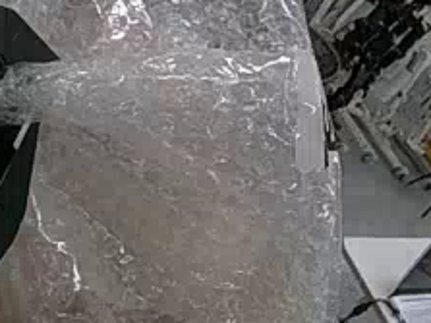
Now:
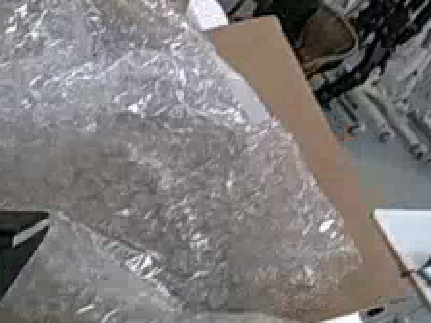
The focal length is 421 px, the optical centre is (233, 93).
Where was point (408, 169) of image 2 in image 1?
[389, 190]
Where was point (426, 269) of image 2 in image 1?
[392, 298]
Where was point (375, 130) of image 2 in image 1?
[358, 151]
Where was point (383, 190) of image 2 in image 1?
[363, 210]
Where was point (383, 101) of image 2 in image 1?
[366, 122]
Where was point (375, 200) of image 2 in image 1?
[354, 219]
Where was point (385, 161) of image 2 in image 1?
[366, 182]
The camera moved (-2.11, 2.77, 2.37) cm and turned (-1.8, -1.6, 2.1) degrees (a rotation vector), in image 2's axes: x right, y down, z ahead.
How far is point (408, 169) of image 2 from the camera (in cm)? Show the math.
In image 1: (389, 190)
Lens distortion: small
Corrected for the turn = (389, 190) rotated by (1.8, 1.6, -2.1) degrees = (405, 171)
Parallax in x = 405 − 408 = -3 px, too small to triangulate
Depth by eye ≈ 359.9 cm
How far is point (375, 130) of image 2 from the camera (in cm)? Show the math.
In image 1: (358, 151)
Lens distortion: small
Corrected for the turn = (358, 151) rotated by (1.8, 1.6, -2.1) degrees = (372, 133)
Parallax in x = 372 − 375 = -3 px, too small to triangulate
Depth by eye ≈ 373.2 cm
